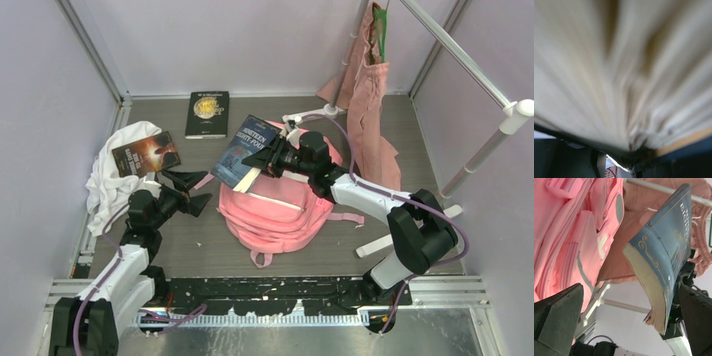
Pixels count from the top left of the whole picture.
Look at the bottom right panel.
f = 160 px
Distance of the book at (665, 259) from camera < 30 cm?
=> Yes.
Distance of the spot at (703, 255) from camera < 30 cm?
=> No.
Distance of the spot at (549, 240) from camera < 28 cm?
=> Yes.
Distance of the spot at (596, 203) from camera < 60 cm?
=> Yes.
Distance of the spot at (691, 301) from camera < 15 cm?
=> Yes.
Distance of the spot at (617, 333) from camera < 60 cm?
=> No.
